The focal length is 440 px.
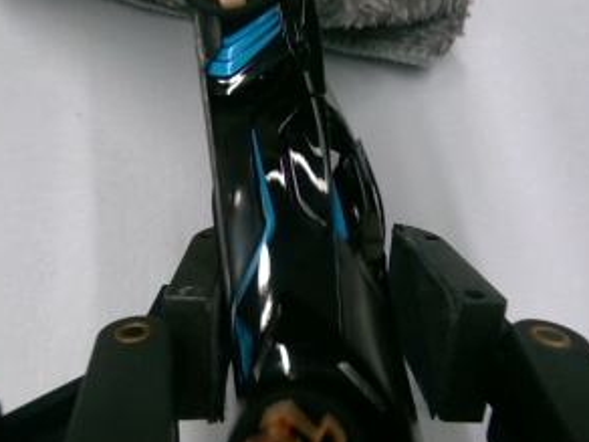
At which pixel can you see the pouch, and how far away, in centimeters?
[392,15], 14.9 centimeters

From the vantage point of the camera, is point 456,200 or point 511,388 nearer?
point 511,388

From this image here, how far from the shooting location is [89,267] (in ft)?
0.437

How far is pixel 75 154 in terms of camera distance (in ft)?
0.475

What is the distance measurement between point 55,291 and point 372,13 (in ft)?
0.443

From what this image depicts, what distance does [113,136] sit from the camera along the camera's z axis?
0.149 metres

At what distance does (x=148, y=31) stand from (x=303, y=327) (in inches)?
5.61

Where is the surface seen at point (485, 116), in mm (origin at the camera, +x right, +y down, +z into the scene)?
(72, -40, 171)

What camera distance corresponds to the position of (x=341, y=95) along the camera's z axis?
0.545 feet

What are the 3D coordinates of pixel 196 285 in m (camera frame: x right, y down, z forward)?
(-0.017, 0.011, 0.073)

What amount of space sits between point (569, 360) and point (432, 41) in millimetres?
131

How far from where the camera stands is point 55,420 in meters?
0.060

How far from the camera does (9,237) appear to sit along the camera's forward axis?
0.435 feet

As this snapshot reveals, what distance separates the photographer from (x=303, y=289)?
2.84 inches

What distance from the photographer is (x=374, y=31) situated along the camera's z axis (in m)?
0.160

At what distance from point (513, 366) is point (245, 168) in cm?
5.2

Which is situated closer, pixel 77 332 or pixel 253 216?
pixel 253 216
